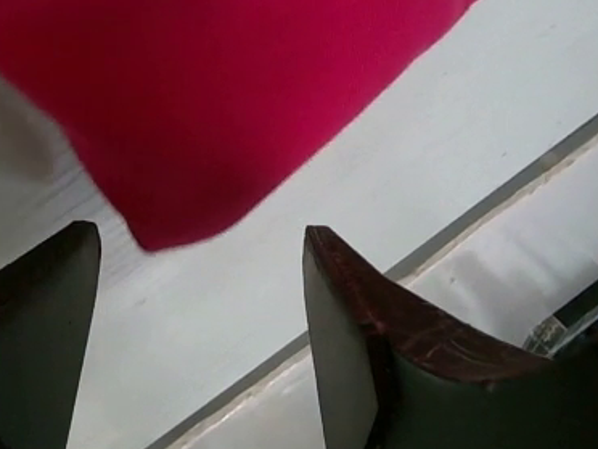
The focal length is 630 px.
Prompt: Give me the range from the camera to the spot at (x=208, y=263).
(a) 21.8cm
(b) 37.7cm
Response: (a)

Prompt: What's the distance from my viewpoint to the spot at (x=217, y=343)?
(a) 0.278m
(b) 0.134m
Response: (a)

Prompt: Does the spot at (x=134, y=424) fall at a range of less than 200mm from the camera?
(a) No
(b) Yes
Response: (a)

